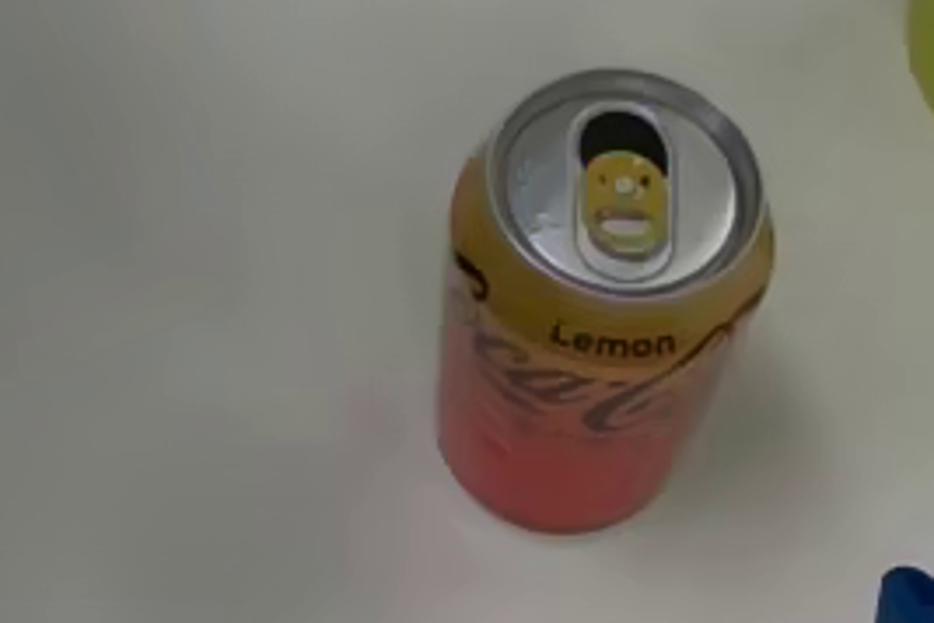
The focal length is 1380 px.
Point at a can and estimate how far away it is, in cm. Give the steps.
Position in the image: (599, 271)
Edge pixels: (449, 290), (749, 313)
Size in the image = √((749 - 449)² + (313 - 290)²) = 301 px
Physical size ≈ 5.9 cm
Depth = focal length × physical size / size in the image = 1380 × 5.9 / 301 = 27.0 cm
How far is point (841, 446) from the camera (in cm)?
37.4
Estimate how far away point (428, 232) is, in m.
0.409
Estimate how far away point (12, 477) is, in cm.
36.1
